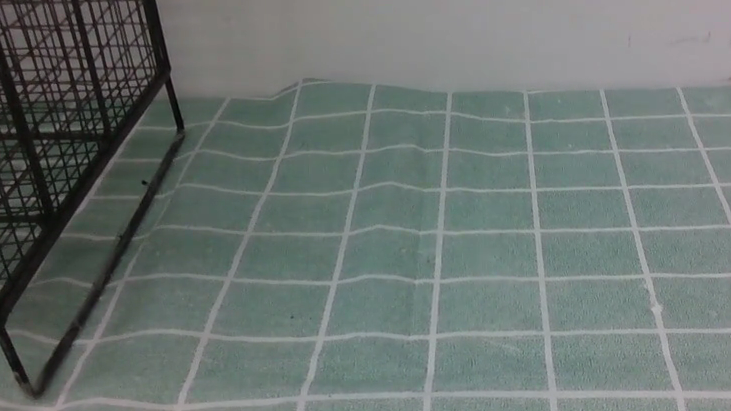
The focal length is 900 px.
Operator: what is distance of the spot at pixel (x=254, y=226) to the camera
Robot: About 465 mm
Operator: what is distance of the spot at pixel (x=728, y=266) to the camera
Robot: About 397 mm
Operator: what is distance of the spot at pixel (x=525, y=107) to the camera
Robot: About 549 mm
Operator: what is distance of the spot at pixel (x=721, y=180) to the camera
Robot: About 458 mm
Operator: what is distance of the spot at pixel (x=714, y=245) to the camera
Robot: About 412 mm
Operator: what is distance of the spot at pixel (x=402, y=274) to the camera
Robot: About 418 mm
